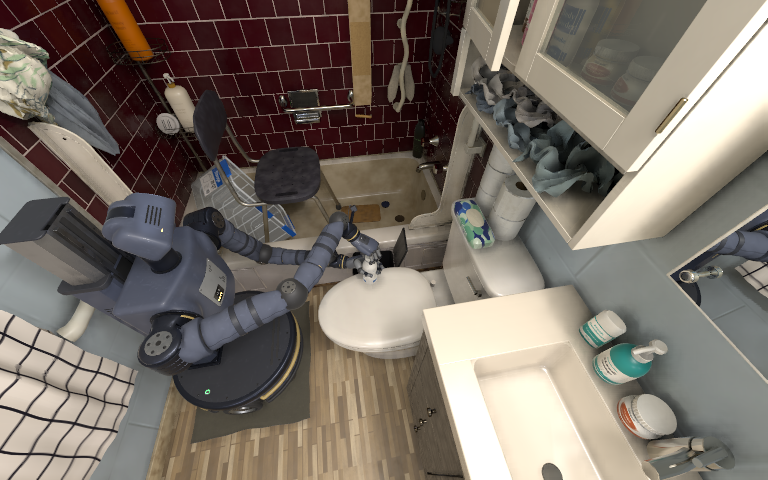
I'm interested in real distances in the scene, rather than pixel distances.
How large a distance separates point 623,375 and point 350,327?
2.812 feet

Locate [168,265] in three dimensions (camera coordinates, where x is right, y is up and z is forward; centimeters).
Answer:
(-59.4, -7.0, 79.5)

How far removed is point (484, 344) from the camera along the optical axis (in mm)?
696

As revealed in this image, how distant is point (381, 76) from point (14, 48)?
1.358m

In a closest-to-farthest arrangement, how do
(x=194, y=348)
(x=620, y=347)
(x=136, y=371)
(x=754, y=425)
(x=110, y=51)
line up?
(x=754, y=425) → (x=620, y=347) → (x=194, y=348) → (x=136, y=371) → (x=110, y=51)

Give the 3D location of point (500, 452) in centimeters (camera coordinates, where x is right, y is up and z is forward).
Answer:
(22.8, -41.6, 56.4)

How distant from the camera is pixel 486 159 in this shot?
3.830ft

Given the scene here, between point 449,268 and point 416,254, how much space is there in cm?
44.9

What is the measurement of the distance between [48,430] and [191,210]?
1.158m

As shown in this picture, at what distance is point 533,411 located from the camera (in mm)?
706

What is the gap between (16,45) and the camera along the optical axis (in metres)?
0.684

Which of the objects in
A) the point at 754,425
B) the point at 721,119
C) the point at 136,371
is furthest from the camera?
the point at 136,371

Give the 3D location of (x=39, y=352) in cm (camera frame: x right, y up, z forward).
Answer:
(-90.4, -29.5, 75.6)

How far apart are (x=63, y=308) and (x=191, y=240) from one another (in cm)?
48.0

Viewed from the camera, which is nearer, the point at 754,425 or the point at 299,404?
the point at 754,425

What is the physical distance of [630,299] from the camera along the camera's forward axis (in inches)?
25.21

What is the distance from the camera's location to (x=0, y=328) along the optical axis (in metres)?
0.683

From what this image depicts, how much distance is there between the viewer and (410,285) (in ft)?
4.243

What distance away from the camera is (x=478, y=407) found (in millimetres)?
612

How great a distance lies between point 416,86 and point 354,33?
453 millimetres

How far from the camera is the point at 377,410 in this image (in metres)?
1.364

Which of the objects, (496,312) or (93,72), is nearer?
(496,312)
